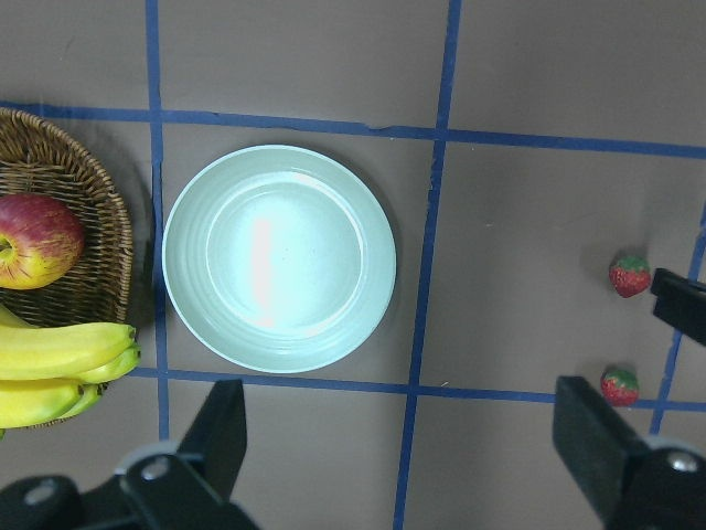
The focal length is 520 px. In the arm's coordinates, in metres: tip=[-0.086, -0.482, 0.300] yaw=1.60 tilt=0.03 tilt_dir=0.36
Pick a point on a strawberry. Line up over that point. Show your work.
Strawberry: pixel (629, 275)
Where the gripper would land: (379, 231)
Gap right in the image ≈ 0.210 m
Gap up in the image ≈ -0.041 m
Image right, in the arm's axes = (cos(yaw), sin(yaw)) = (cos(1.60), sin(1.60)) = (-0.029, 1.000)
Image up, in the arm's axes = (-sin(yaw), cos(yaw)) = (-1.000, -0.029)
Move = gap right * image right + gap up * image up = 0.210 * (-0.029, 1.000) + (-0.041) * (-1.000, -0.029) = (0.035, 0.211) m
New position = tip + move = (-0.086, -0.482) + (0.035, 0.211) = (-0.051, -0.271) m
Length of the move = sqrt(0.035^2 + 0.211^2) = 0.214 m
Lined up before moving (within 0.02 m)? 0.214 >= 0.02, so no
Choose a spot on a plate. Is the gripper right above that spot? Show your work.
Plate: pixel (278, 247)
Where the gripper would land: (379, 231)
Gap right in the image ≈ -0.087 m
Gap up in the image ≈ -0.015 m
Image right, in the arm's axes = (cos(yaw), sin(yaw)) = (cos(1.60), sin(1.60)) = (-0.029, 1.000)
Image up, in the arm's axes = (-sin(yaw), cos(yaw)) = (-1.000, -0.029)
Move = gap right * image right + gap up * image up = -0.087 * (-0.029, 1.000) + (-0.015) * (-1.000, -0.029) = (0.018, -0.087) m
New position = tip + move = (-0.086, -0.482) + (0.018, -0.087) = (-0.068, -0.569) m
Length of the move = sqrt(0.018^2 + (-0.087)^2) = 0.089 m
Lined up (within 0.02 m)? 0.089 >= 0.02, so no
